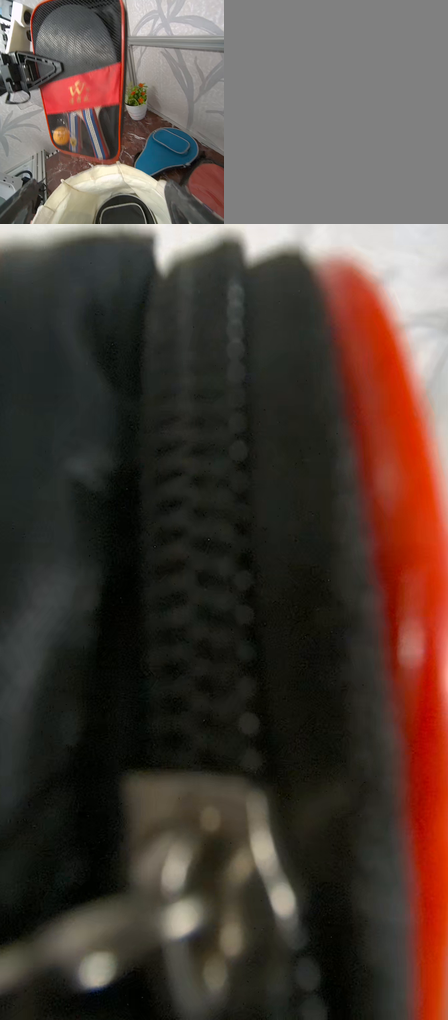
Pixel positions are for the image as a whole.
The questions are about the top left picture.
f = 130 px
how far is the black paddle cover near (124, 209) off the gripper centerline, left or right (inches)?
right by 3.3 in
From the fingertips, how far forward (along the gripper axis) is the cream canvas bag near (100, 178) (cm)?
14.5 cm
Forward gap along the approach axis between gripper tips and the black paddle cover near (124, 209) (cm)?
18.1 cm
